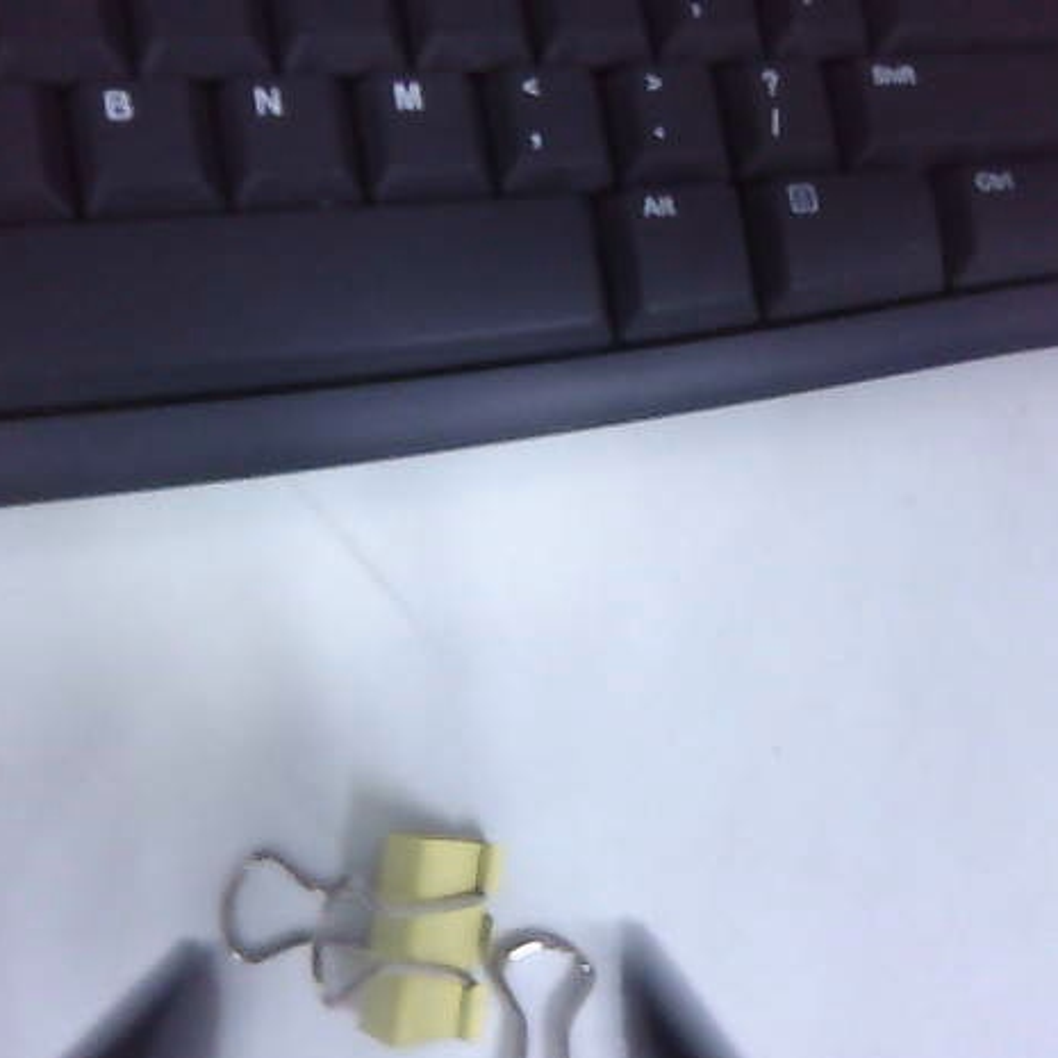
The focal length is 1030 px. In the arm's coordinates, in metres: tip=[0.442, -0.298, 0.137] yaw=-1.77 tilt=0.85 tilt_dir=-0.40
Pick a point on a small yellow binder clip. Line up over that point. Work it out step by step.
Small yellow binder clip: pixel (426, 936)
Where the gripper would land: (370, 938)
Error right in the picture ≈ 0.007 m
Error up in the picture ≈ 0.000 m
Picture right, in the arm's axes = (cos(yaw), sin(yaw)) = (cos(-1.77), sin(-1.77)) = (-0.198, -0.980)
Picture up, in the arm's axes = (-sin(yaw), cos(yaw)) = (0.980, -0.198)
Move = error right * picture right + error up * picture up = 0.007 * (-0.198, -0.980) + 0.000 * (0.980, -0.198) = (-0.001, -0.007) m
New position = tip + move = (0.442, -0.298) + (-0.001, -0.007) = (0.441, -0.305) m
Length of the move = sqrt((-0.001)^2 + (-0.007)^2) = 0.007 m
Lined up before the move (within 0.02 m)? 0.007 < 0.02, so yes
